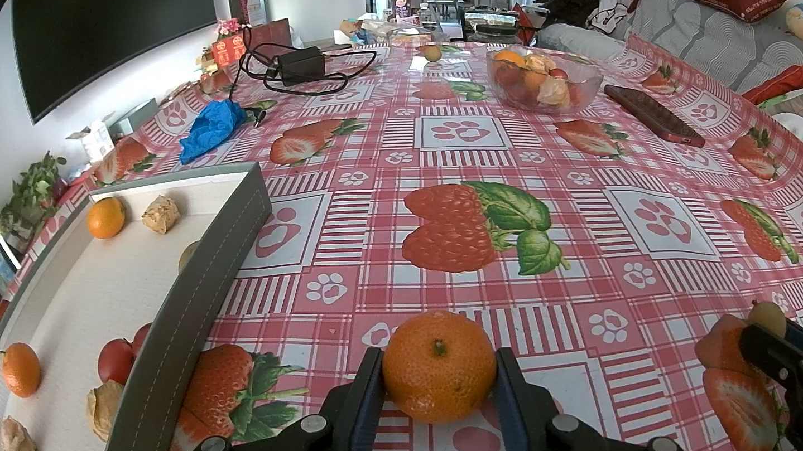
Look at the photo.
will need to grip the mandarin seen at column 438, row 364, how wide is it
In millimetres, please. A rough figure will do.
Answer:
35 mm
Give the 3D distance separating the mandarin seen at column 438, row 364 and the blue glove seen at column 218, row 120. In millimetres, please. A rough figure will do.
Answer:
361 mm
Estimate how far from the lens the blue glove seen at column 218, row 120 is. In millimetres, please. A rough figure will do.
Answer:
289 mm
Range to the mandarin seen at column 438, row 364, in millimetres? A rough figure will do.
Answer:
97 mm
